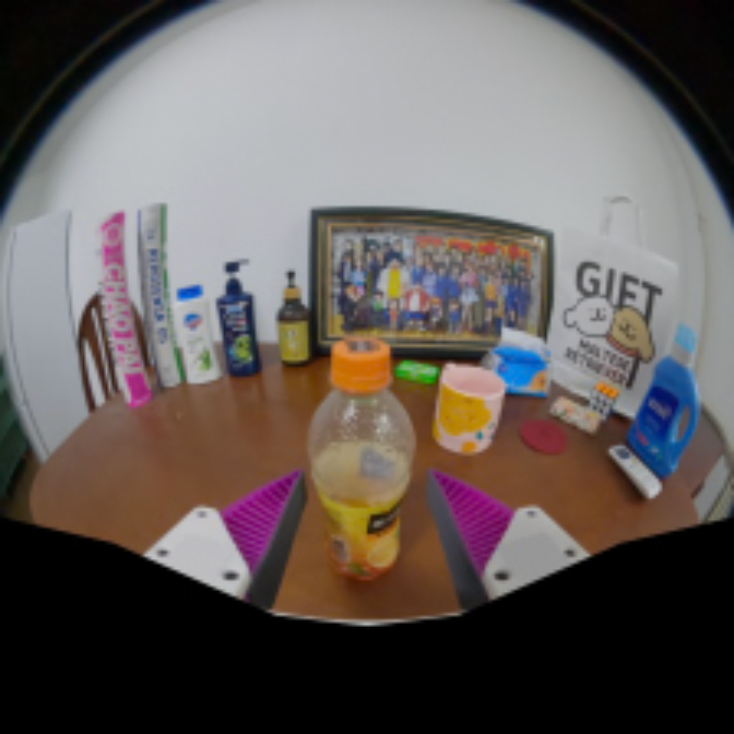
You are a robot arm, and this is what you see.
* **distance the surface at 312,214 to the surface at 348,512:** 0.62m
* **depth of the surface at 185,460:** 0.33m
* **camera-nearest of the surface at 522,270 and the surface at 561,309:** The surface at 561,309
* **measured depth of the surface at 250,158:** 0.57m
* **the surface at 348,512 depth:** 0.16m
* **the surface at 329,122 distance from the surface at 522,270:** 0.64m
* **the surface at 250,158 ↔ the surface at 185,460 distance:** 0.74m
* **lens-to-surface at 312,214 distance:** 0.58m
